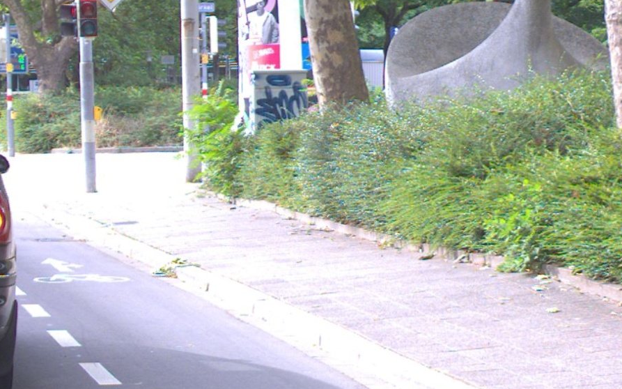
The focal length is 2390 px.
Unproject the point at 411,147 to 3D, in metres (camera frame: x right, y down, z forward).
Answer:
(0.89, -0.41, 21.01)

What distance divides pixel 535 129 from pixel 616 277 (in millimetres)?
3896

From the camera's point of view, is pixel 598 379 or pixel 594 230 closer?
pixel 598 379

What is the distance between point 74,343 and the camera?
1468 centimetres

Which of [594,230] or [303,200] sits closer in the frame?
[594,230]

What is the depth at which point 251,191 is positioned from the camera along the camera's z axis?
96.3ft

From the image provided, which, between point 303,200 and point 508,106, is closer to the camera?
point 508,106

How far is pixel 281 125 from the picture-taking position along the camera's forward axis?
1277 inches

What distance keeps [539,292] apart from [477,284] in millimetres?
626

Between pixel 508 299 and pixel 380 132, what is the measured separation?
610 centimetres

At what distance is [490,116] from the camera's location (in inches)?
794

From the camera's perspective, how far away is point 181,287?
1896cm

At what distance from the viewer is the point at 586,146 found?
63.0 feet

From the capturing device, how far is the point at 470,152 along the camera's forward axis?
63.4ft

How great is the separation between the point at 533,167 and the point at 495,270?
3.58ft

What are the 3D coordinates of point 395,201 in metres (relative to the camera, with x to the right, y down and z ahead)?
(0.74, 0.06, 20.82)

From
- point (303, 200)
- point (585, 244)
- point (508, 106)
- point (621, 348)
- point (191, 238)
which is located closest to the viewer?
point (621, 348)

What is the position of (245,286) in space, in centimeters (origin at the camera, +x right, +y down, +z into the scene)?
(-49, 68, 1791)

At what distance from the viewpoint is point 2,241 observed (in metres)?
10.9

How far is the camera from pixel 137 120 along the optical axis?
5864 centimetres

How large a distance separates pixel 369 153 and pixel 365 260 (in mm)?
2387

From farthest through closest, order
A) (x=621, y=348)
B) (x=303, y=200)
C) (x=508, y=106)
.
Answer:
1. (x=303, y=200)
2. (x=508, y=106)
3. (x=621, y=348)

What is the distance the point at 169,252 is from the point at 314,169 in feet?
8.12
